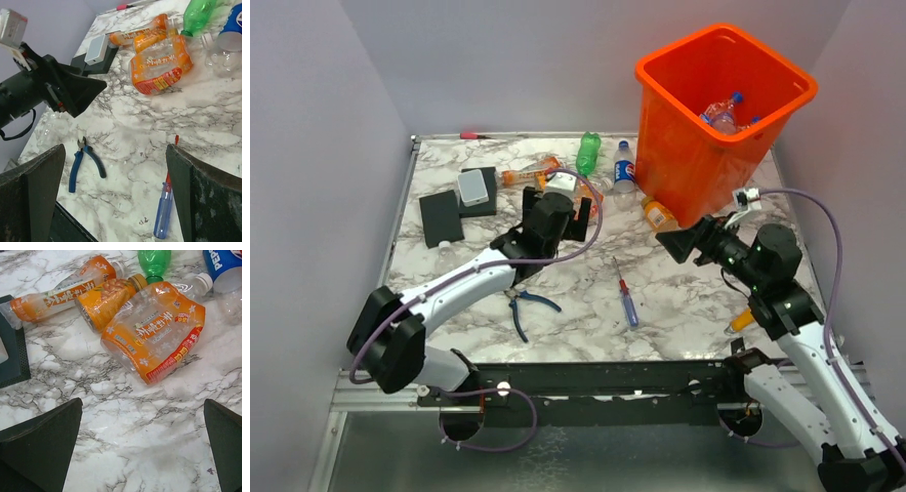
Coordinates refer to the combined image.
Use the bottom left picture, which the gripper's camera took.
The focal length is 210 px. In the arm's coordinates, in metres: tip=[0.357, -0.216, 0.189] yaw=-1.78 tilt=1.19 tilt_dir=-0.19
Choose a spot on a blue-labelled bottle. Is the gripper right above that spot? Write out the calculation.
Blue-labelled bottle: pixel (228, 273)
Where the gripper would land: (151, 425)
Offset right in the image ~ 0.122 m
Offset up in the image ~ 0.223 m
Image right, in the arm's axes = (cos(yaw), sin(yaw)) = (cos(-1.78), sin(-1.78)) = (-0.208, -0.978)
Image up, in the arm's axes = (-sin(yaw), cos(yaw)) = (0.978, -0.208)
Move = offset right * image right + offset up * image up = 0.122 * (-0.208, -0.978) + 0.223 * (0.978, -0.208) = (0.193, -0.166) m
New position = tip + move = (0.357, -0.216) + (0.193, -0.166) = (0.550, -0.382) m
Length of the move = sqrt(0.193**2 + (-0.166)**2) = 0.255 m
Lined up (within 0.02 m)? 0.255 >= 0.02, so no
